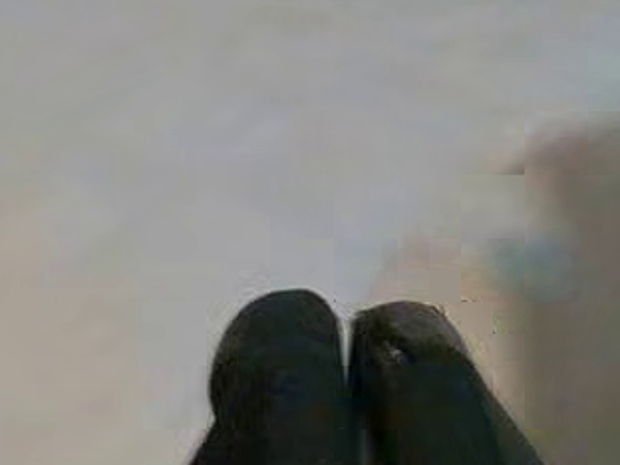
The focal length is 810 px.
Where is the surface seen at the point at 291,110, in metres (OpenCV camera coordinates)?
(-0.012, -0.074, 0.502)

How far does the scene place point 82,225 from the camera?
0.405 m

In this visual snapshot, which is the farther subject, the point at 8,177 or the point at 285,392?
the point at 8,177

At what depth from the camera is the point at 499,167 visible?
1.546 feet

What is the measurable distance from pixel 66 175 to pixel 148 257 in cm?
8.0

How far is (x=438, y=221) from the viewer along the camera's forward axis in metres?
0.430

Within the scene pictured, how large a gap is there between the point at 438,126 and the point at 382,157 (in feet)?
0.169

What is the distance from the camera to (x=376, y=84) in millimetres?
533

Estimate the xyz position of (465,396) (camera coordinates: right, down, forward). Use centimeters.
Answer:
(1.4, 1.5, 7.4)

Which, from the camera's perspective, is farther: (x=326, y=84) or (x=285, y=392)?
(x=326, y=84)

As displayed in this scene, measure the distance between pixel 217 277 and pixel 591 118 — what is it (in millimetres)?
271

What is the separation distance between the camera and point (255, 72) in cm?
53.4

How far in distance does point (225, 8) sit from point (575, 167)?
0.907 ft

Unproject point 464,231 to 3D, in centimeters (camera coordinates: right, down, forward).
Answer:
(7.9, 0.0, 42.6)

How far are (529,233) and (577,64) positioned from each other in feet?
0.635

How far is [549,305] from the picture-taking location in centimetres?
38.8

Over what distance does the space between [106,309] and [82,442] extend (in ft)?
0.239

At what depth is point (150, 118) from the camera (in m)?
0.484

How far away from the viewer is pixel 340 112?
50.4 centimetres

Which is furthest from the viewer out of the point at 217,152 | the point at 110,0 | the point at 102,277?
the point at 110,0

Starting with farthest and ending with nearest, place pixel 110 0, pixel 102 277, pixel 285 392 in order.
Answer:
1. pixel 110 0
2. pixel 102 277
3. pixel 285 392

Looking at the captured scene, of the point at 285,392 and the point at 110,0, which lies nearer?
the point at 285,392

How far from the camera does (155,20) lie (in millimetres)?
578
